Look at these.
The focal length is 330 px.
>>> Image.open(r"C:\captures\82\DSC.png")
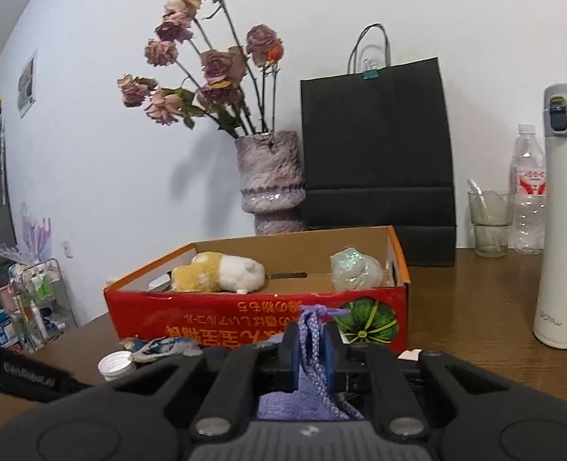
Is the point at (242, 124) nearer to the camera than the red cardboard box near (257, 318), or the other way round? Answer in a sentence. The red cardboard box near (257, 318) is closer.
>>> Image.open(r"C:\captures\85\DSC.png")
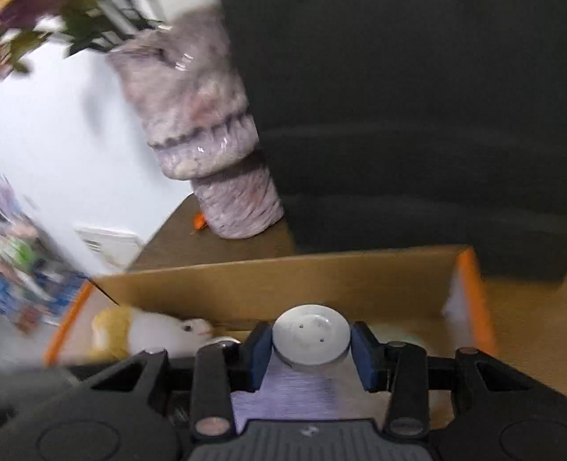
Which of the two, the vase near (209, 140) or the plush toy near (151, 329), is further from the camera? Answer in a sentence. That's the vase.
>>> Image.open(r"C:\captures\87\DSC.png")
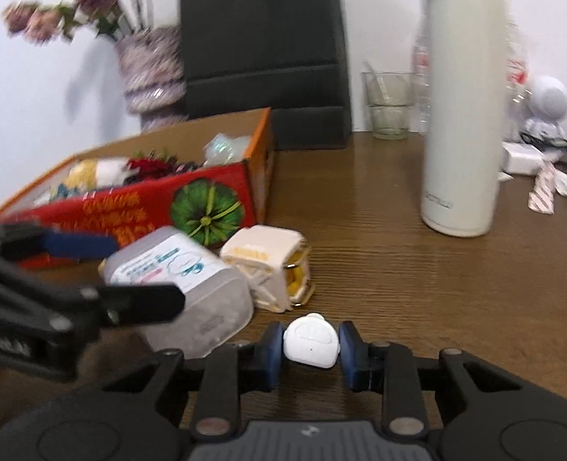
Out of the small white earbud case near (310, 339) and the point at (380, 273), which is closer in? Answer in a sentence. The small white earbud case near (310, 339) is closer to the camera.
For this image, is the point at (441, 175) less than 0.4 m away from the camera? yes
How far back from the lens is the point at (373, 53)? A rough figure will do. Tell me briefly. Looks like 0.48 m.
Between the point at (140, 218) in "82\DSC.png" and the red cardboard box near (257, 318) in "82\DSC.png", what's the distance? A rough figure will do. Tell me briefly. About 0.86 m apart.
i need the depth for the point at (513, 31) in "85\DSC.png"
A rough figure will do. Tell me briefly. Approximately 0.12 m.
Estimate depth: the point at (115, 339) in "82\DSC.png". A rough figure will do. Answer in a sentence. It's roughly 0.37 m from the lens.
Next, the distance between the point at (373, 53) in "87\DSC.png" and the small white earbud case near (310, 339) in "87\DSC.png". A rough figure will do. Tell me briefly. ~0.52 m
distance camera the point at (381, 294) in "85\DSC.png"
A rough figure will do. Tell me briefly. Estimated at 0.21 m.
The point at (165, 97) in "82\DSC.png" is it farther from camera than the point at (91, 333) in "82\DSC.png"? yes
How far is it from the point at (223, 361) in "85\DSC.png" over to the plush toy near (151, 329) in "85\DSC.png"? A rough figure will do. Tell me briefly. Roughly 0.18 m in a straight line.
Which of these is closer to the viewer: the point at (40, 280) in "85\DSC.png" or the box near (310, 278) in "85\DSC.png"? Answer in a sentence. That would be the box near (310, 278) in "85\DSC.png".
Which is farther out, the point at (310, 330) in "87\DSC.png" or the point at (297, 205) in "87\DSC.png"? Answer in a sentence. The point at (297, 205) in "87\DSC.png" is deeper.
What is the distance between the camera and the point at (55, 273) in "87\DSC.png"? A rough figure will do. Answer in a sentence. It's 0.28 m away.
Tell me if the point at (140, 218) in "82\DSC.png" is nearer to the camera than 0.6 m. no
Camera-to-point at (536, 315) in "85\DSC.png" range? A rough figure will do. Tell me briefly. 0.19 m or so.
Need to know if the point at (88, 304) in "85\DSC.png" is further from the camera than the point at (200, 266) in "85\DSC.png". yes
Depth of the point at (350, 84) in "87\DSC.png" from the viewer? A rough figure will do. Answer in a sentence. I'd estimate 0.52 m.
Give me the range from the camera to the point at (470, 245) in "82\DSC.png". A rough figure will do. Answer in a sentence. I'd say 0.54 m.
